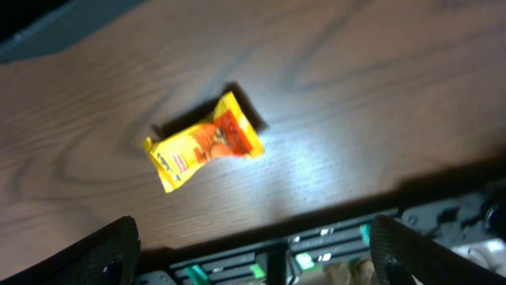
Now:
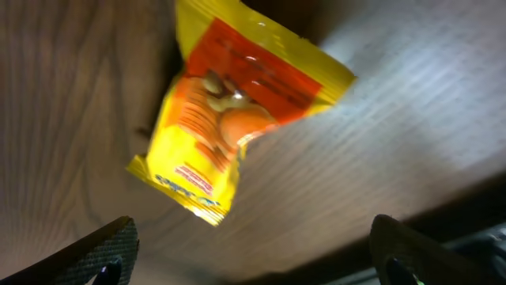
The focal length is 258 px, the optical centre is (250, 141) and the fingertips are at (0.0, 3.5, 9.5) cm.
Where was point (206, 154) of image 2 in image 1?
[196, 154]
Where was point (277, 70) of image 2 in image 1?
[241, 137]
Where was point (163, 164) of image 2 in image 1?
[167, 149]
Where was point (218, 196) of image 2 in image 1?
[185, 176]
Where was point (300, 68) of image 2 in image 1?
[248, 139]
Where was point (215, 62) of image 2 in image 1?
[223, 124]
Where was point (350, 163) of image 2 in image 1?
[247, 187]
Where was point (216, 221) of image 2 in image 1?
[167, 191]
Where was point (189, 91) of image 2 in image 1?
[208, 129]
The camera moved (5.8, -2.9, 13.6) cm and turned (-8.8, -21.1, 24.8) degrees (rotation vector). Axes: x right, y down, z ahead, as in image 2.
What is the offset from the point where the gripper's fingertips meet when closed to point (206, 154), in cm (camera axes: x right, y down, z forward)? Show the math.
In image 1: (196, 154)
Lens distortion: small
With the camera's turn undone = (196, 154) rotated by (8.8, 21.1, -24.8) degrees = (291, 116)
Parallax in x = 291 - 206 = 85 px
Pixels from centre = 291 - 250 = 41 px
Depth = (focal length * move right - pixels from centre * move ahead) / parallax = (258 * 5.8 - 41 * 13.6) / 85 = (1496.4 - 557.6) / 85 = 938.8 / 85 = 11.0 cm
Right of the camera = (x - centre x) * depth / focal length = (206 - 250) * 11.0 / 258 = -1.9 cm
Down from the camera = (y - centre y) * depth / focal length = (154 - 141) * 11.0 / 258 = 0.6 cm
Offset = (right, down, depth) - fingertips = (-1.9, 0.6, 11.0) - (0.0, 3.5, 9.5) = (-1.9, -2.9, 1.5) cm
Would closing now pinch that exact spot? no
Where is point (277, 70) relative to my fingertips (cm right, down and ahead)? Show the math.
In image 1: (241, 137)
Lens distortion: small
With the camera's turn undone = (241, 137) rotated by (8.8, 21.1, -24.8) degrees = (327, 79)
Parallax in x = 327 - 277 = 50 px
Pixels from centre = 327 - 250 = 77 px
Depth = (focal length * move right - pixels from centre * move ahead) / parallax = (258 * 5.8 - 77 * 13.6) / 50 = (1496.4 - 1047.2) / 50 = 449.2 / 50 = 9.0 cm
Right of the camera = (x - centre x) * depth / focal length = (277 - 250) * 9.0 / 258 = 0.9 cm
Down from the camera = (y - centre y) * depth / focal length = (70 - 141) * 9.0 / 258 = -2.5 cm
Offset = (right, down, depth) - fingertips = (0.9, -2.5, 9.0) - (0.0, 3.5, 9.5) = (0.9, -6.0, -0.5) cm
Would closing now pinch that exact spot? no
